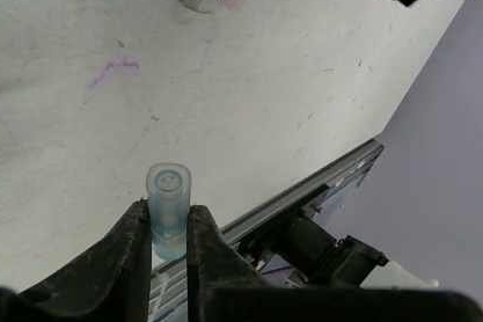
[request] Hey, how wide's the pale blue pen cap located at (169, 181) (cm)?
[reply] 1.1 cm
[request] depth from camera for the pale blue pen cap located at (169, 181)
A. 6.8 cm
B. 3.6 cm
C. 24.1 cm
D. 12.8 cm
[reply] D. 12.8 cm
